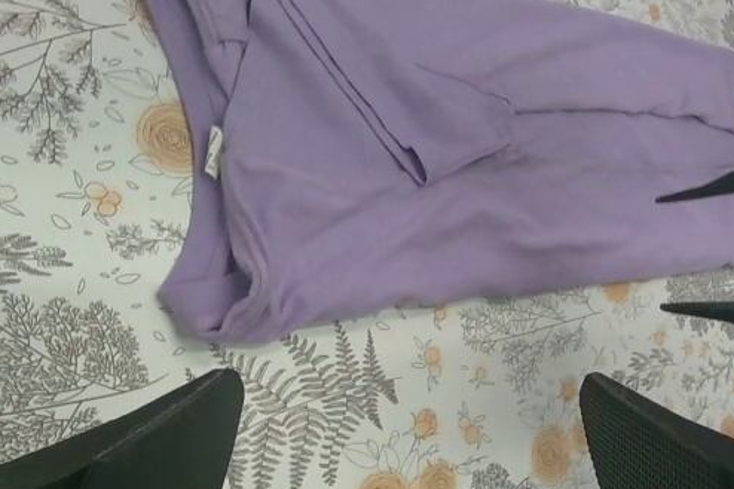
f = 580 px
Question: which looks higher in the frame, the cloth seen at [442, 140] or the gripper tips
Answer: In the frame, the cloth seen at [442, 140] appears higher than the gripper tips.

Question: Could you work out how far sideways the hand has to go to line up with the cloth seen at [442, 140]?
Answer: About 0.8 inches right.

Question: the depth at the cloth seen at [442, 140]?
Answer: It's roughly 16.0 inches from the lens.

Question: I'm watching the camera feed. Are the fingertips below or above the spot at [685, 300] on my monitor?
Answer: The fingertips appear below the spot at [685, 300] in the shot.

